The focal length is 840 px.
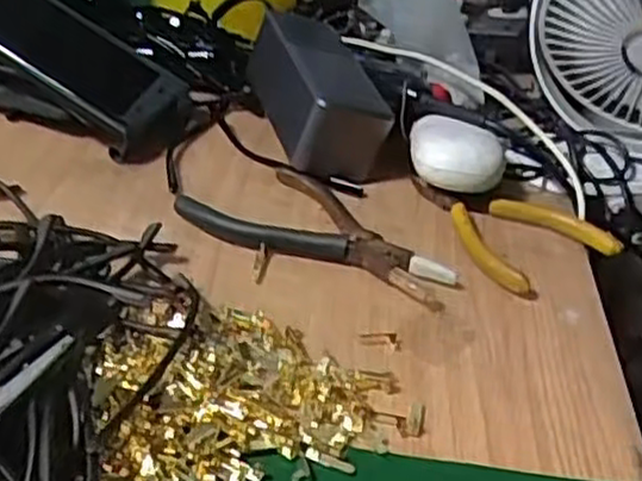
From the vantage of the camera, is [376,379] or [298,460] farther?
[376,379]

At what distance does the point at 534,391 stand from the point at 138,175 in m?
0.262

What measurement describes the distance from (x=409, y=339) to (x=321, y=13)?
378mm

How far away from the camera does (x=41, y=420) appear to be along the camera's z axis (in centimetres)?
30.0

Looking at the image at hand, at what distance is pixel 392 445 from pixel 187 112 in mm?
306

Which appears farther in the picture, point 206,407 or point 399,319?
point 399,319

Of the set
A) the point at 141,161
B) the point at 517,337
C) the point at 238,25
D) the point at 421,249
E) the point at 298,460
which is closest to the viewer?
the point at 298,460

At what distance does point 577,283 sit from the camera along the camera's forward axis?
0.443 meters

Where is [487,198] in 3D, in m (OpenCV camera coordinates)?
(0.097, -0.025, 0.489)

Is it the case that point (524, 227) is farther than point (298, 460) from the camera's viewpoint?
Yes

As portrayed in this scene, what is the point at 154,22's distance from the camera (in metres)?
0.650

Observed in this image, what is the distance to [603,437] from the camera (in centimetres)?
34.7

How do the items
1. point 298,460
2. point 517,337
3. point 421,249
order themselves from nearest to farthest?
point 298,460 < point 517,337 < point 421,249

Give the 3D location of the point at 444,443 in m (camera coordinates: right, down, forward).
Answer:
(0.050, 0.082, 0.338)

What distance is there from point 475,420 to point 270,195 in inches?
7.97

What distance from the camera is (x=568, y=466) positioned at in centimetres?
33.2

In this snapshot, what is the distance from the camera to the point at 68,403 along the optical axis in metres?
0.313

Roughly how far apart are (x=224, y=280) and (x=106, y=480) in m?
0.143

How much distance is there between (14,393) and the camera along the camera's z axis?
30.6 centimetres

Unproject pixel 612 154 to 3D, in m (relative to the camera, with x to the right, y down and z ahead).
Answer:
(0.191, -0.057, 0.549)

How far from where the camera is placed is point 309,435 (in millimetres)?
328

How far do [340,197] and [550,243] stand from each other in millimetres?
125

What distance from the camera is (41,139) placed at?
0.536m
